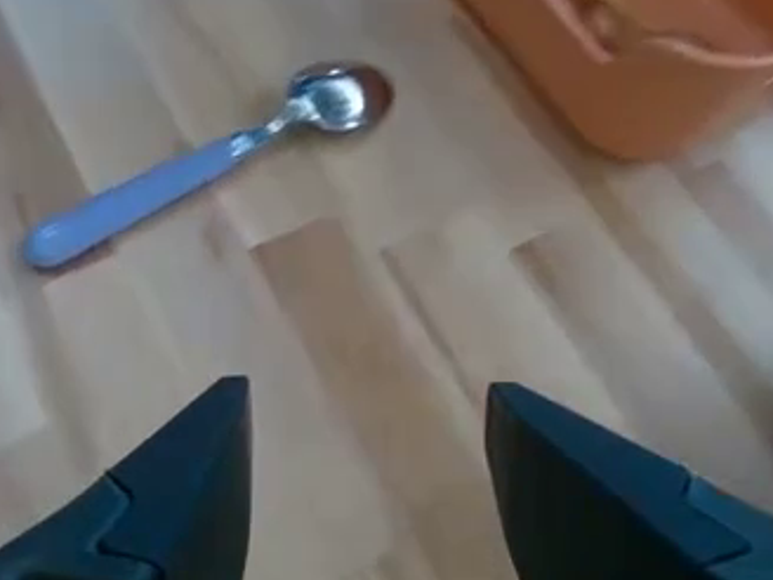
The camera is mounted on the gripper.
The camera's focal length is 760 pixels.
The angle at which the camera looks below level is 62 deg.
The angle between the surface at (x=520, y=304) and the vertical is 90 deg.
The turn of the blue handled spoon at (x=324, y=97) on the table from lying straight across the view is 43 deg.
